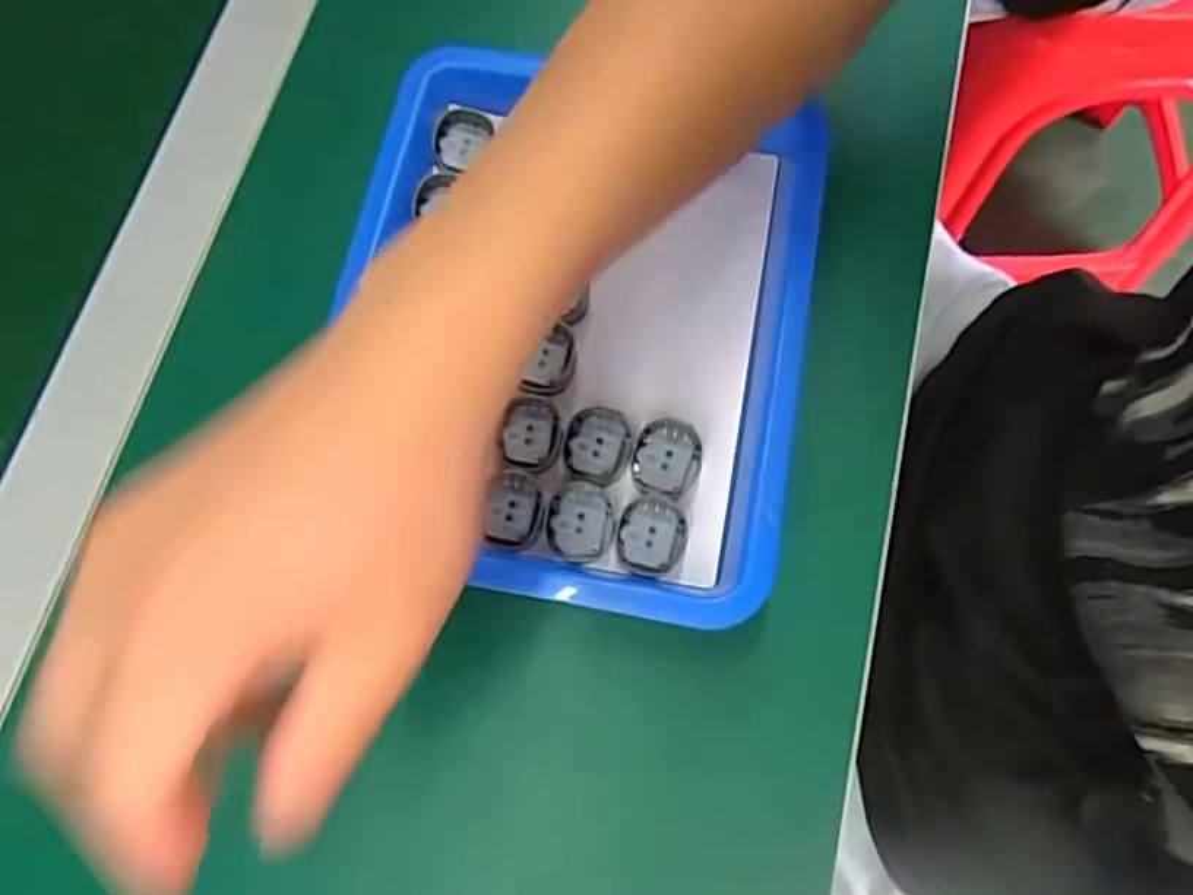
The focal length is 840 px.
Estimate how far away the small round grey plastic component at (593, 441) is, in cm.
31.2
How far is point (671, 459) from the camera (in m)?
0.306
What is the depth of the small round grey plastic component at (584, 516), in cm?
30.4
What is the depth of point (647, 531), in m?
0.298
